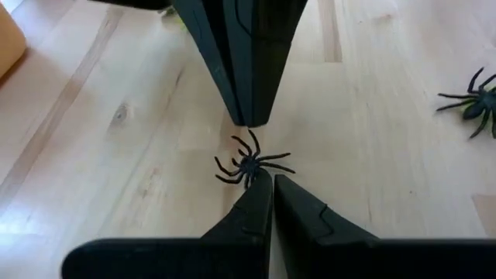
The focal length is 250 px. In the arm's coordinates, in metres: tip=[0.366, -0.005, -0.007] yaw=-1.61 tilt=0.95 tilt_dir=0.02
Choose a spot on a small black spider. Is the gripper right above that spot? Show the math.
Small black spider: at (249, 162)
Going straight down, the gripper lands at: (273, 186)
Offset right in the image ≈ -0.011 m
Offset up in the image ≈ 0.013 m
Image right, in the arm's axes = (cos(yaw), sin(yaw)) = (cos(-1.61), sin(-1.61)) = (-0.039, -0.999)
Image up, in the arm's axes = (-sin(yaw), cos(yaw)) = (0.999, -0.039)
Move = offset right × image right + offset up × image up = -0.011 × (-0.039, -0.999) + 0.013 × (0.999, -0.039) = (0.013, 0.010) m
New position = tip + move = (0.366, -0.005) + (0.013, 0.010) = (0.379, 0.005) m
Distance to move = √(0.013² + 0.010²) = 0.016 m
Lined up (within 0.02 m)? 0.016 < 0.02, so yes
